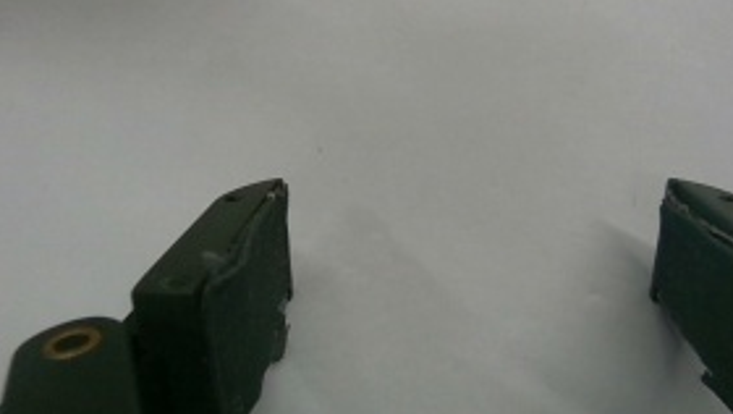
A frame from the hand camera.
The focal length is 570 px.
Q: So how far away from us is point (611, 129) in this picture (mm)?
A: 121 millimetres
Q: Point (422, 328) or point (158, 82), which one's closer?
A: point (422, 328)
Q: depth from camera for point (187, 281)
(Unit: mm)
A: 64 millimetres
Q: From this vantage point, how far off is point (95, 111) (mm)?
A: 135 millimetres
Q: Is it point (585, 158) or point (58, 407) that's farther from the camera?
A: point (585, 158)
